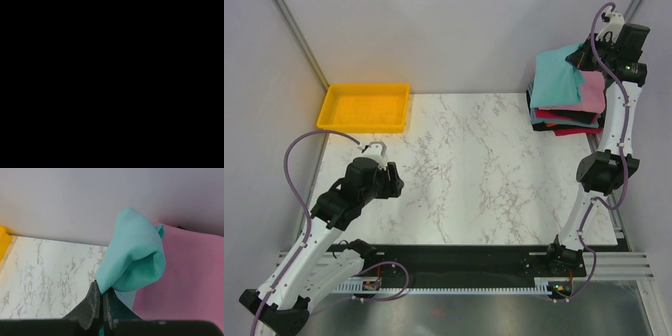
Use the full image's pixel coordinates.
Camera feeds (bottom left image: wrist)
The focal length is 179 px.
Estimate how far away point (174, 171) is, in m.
0.27
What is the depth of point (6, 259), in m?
0.70
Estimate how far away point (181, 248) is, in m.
0.34
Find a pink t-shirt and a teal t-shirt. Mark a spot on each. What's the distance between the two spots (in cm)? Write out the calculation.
Pink t-shirt: at (196, 276), depth ≈ 32.0 cm
Teal t-shirt: at (135, 255), depth ≈ 11.9 cm
Gap in the image plane ≈ 14.9 cm
Depth gap = 32.0 − 11.9 = 20.1 cm
Straight-line distance = √(gap in the image plane² + depth gap²) = √(14.9² + 20.1²) = 25.0 cm
